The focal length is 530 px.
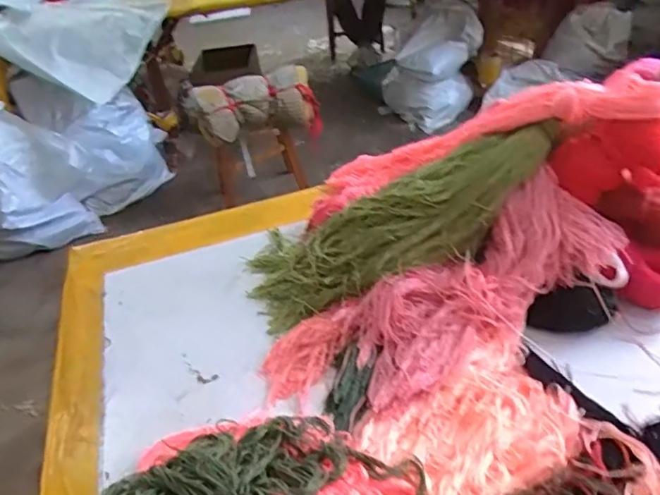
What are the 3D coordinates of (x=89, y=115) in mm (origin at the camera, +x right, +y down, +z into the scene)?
(-909, -501, 2008)

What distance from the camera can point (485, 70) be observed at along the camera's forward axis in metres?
2.63

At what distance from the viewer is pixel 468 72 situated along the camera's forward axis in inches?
103.52

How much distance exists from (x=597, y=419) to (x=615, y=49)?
101.31 inches

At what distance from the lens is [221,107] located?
175.7cm

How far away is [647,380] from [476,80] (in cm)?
243.5

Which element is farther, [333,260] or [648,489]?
[333,260]

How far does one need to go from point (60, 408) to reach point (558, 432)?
443 mm

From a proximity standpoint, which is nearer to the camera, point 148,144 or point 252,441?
point 252,441

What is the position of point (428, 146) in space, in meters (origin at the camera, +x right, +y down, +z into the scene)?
(0.124, -0.127, 0.666)

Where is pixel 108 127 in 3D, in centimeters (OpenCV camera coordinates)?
(-85.0, -46.0, 203.9)

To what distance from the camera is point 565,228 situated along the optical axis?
1.656 ft

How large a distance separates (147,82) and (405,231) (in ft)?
6.22

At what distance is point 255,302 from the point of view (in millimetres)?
604

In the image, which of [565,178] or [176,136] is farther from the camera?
[176,136]

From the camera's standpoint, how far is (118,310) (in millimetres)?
613

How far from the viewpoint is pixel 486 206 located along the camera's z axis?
518mm

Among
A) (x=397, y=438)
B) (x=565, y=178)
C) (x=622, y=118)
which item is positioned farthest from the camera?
(x=565, y=178)

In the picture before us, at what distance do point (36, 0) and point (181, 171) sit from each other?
0.86m

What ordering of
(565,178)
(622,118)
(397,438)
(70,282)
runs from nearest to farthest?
(397,438) < (622,118) < (565,178) < (70,282)

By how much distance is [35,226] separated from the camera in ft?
5.86

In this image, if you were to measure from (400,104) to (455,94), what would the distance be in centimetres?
25.6

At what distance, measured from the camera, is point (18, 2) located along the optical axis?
202.8cm
